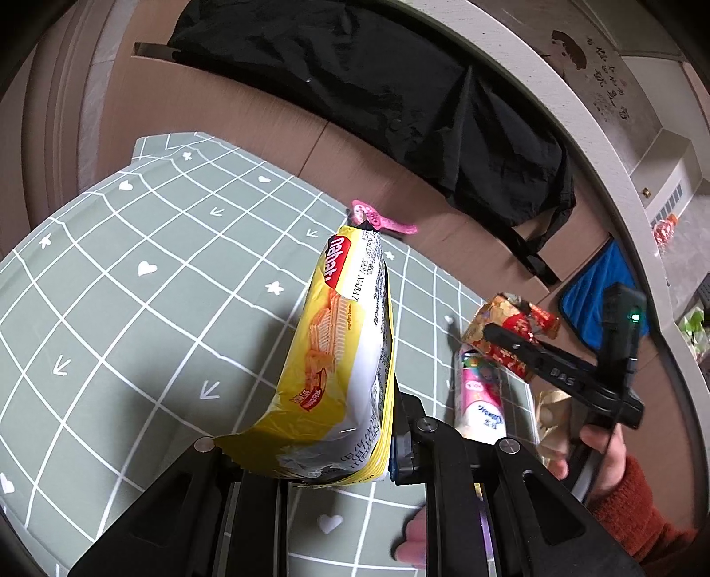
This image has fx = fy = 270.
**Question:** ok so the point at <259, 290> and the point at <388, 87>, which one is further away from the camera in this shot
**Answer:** It would be the point at <388, 87>.

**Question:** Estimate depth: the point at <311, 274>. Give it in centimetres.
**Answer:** I'd estimate 24.6 centimeters.

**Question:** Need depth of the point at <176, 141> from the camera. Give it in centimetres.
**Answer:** 28.7 centimeters, roughly.

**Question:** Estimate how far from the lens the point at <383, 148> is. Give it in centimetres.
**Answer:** The point at <383, 148> sits about 30.3 centimeters away.

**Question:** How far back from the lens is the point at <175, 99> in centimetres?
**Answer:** The camera is 27.1 centimeters from the point at <175, 99>.

